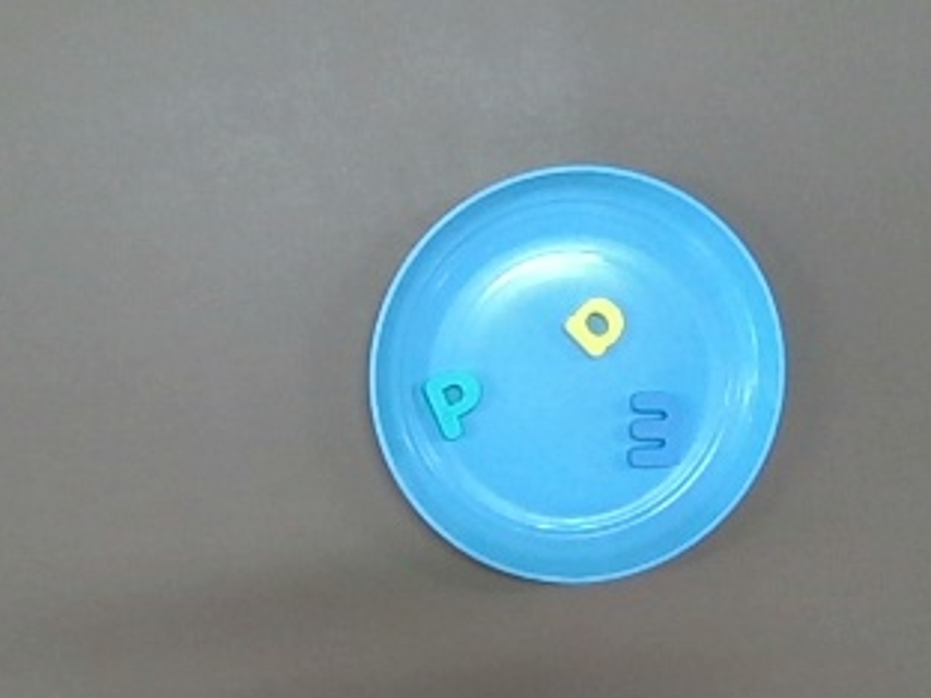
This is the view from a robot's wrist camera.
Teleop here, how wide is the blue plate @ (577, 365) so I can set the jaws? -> Roughly 19.6 cm.
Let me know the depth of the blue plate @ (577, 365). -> Roughly 56.6 cm.
